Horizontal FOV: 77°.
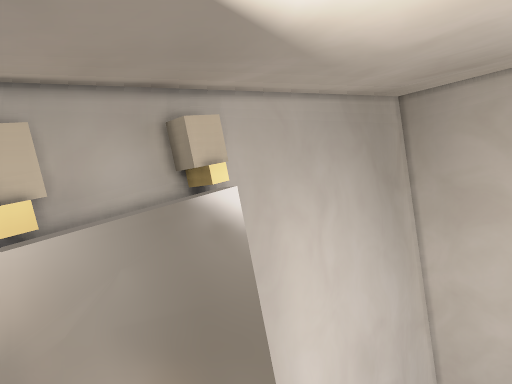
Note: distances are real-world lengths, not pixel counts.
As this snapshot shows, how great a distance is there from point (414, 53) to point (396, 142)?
1278mm

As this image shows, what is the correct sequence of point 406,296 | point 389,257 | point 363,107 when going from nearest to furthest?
point 363,107 → point 389,257 → point 406,296

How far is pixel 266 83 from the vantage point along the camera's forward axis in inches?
40.88

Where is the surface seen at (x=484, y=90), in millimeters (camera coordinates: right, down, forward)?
(1388, -616, 1971)

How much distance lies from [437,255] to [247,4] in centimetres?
240.1

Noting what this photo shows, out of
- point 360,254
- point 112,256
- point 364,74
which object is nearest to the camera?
point 112,256

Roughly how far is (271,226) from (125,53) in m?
0.74

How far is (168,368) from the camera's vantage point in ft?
2.29

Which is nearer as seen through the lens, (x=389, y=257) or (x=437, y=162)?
(x=389, y=257)

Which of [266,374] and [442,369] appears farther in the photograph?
[442,369]

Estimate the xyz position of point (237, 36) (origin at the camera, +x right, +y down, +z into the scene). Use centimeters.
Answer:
(-3.4, -28.3, 59.1)

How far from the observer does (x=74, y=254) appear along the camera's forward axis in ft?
1.89

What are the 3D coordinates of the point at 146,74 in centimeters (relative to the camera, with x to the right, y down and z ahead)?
(-24.0, -25.8, 71.2)

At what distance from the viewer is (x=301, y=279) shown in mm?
1263

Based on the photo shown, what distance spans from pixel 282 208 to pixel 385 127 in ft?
4.00

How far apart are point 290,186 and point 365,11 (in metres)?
0.73

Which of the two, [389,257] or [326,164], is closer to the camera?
[326,164]

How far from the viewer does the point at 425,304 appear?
8.039 ft

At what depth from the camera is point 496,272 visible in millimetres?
2127

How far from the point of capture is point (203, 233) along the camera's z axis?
79.3 centimetres

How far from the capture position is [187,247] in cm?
75.5

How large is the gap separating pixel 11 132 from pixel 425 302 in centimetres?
271.8

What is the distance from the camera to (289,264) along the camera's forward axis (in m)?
1.21
